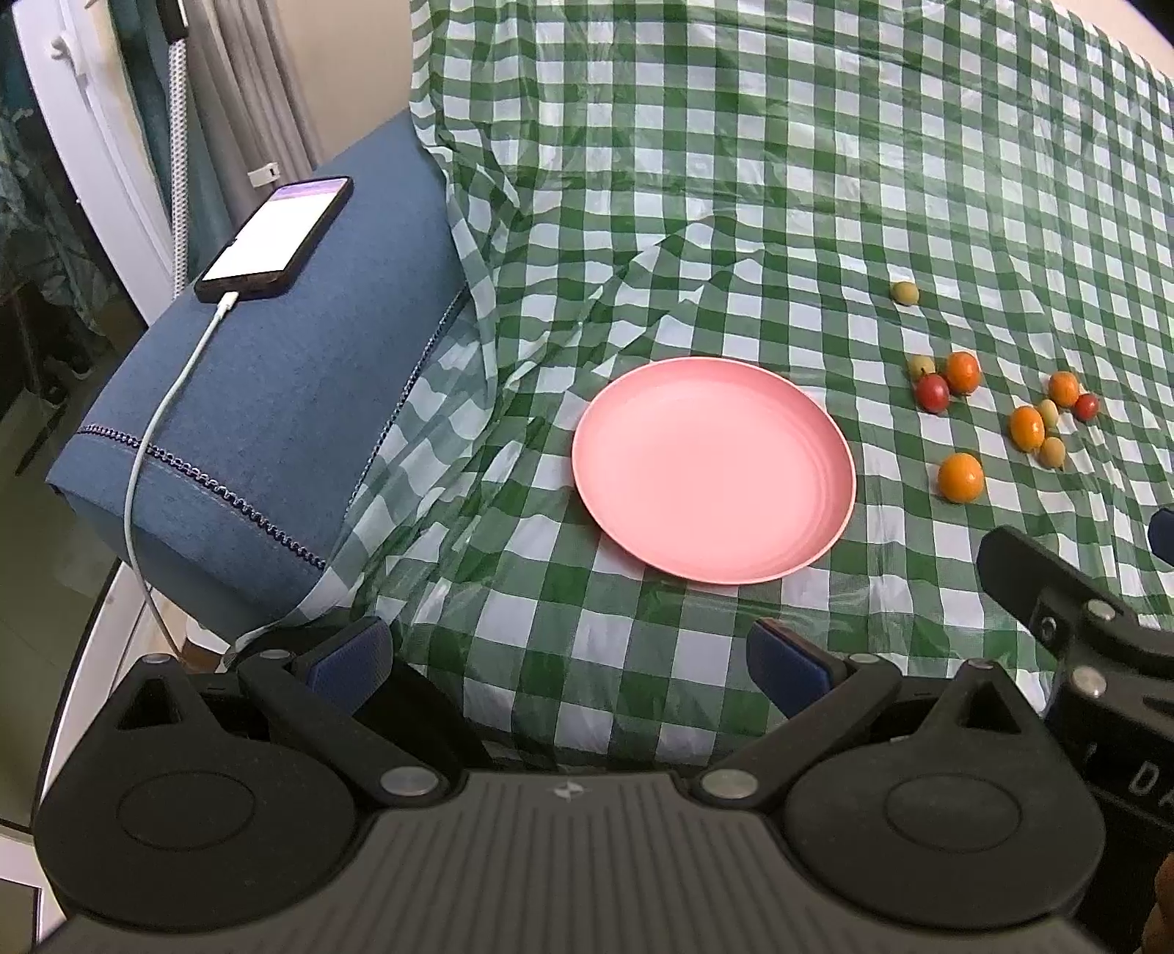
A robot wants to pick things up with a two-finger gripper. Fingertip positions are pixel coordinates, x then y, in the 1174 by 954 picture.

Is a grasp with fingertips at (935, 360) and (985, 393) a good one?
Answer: Yes

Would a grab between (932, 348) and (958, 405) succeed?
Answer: No

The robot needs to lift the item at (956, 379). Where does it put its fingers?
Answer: [[935, 359], [984, 396]]

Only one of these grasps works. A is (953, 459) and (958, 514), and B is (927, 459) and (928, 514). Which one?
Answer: A

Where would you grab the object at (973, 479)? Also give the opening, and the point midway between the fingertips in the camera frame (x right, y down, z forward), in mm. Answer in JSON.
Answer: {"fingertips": [[916, 468], [992, 496]], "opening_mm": 76, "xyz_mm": [298, -6, 348]}

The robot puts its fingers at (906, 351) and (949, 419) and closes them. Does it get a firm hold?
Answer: Yes

